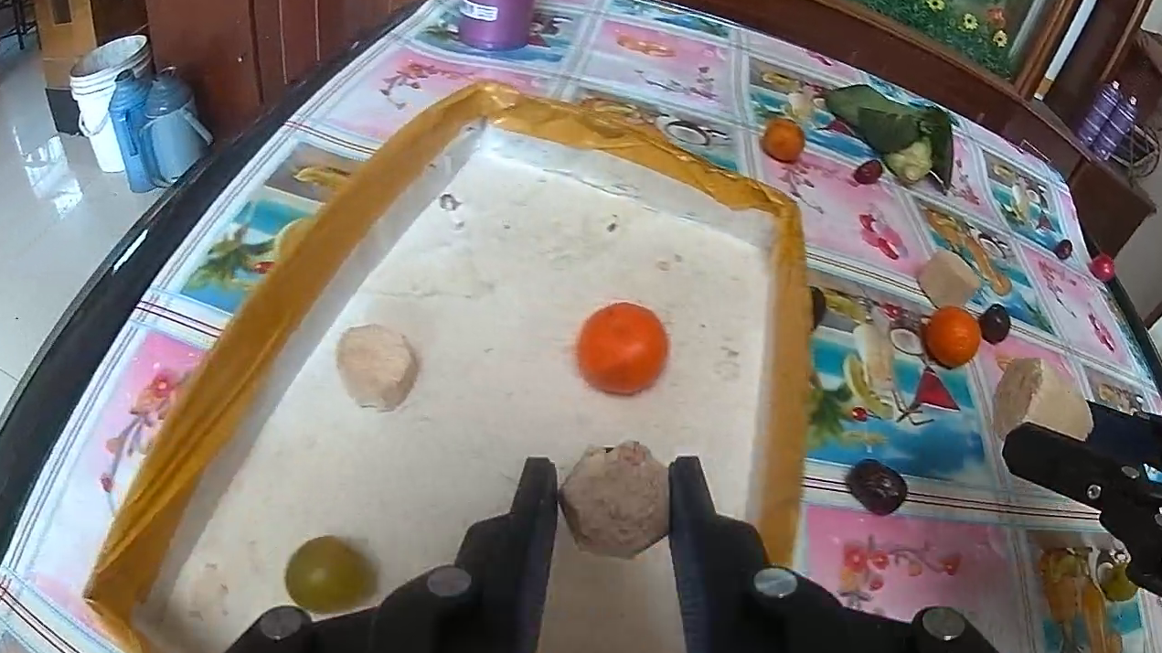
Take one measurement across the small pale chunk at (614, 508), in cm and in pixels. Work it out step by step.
Physical size ≈ 2.4 cm
Edges: (614, 445), (614, 557)
Apparent size = 557 − 445 = 112 px
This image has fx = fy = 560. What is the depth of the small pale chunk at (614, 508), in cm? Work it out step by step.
Depth = focal length × physical size ÷ apparent size = 560 × 2.4 ÷ 112 = 12.0 cm
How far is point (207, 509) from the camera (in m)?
0.148
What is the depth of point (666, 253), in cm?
28.3
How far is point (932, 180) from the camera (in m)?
0.454
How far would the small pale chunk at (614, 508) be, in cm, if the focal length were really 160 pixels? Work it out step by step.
Depth = focal length × physical size ÷ apparent size = 160 × 2.4 ÷ 112 = 3.4 cm
